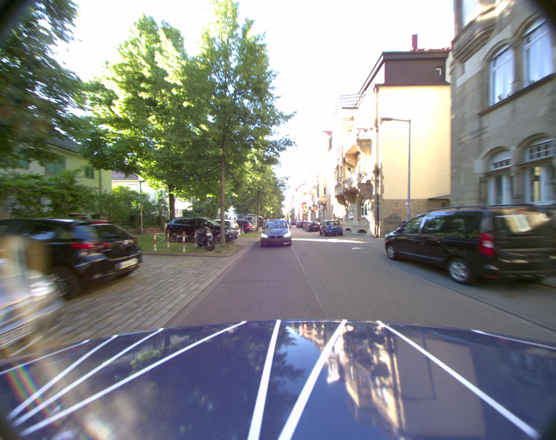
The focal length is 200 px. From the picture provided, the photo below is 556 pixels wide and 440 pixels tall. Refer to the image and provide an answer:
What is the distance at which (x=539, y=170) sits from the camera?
5.75 metres

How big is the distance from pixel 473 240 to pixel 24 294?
7.19 metres

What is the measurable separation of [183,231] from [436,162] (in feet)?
61.8

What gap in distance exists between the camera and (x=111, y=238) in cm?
451

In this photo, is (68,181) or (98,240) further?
(68,181)

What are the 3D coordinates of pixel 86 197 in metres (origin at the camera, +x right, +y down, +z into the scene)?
(-10.78, -1.38, 10.93)

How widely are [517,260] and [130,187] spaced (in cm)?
3239

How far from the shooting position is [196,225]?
38.9 ft

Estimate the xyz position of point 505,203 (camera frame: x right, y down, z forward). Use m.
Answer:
(7.83, -0.64, 6.74)

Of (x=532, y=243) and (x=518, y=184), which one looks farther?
(x=518, y=184)

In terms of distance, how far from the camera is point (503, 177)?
6.74 meters

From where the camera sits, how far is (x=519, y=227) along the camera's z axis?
157 inches

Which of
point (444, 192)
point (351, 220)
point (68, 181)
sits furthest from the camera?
point (351, 220)

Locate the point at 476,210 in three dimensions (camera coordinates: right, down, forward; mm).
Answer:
(7567, -468, 7495)

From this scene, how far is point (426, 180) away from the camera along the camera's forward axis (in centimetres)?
1505

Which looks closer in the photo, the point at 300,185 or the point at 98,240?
the point at 98,240

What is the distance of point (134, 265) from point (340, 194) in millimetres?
19367

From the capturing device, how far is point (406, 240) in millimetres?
6431

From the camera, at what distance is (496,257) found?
3.90 metres

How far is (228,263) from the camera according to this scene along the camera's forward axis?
7.46 metres

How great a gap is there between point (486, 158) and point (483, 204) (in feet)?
5.47

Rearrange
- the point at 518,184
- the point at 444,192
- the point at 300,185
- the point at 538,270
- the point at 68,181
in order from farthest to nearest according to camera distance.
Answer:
1. the point at 300,185
2. the point at 444,192
3. the point at 68,181
4. the point at 518,184
5. the point at 538,270

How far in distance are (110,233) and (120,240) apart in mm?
322
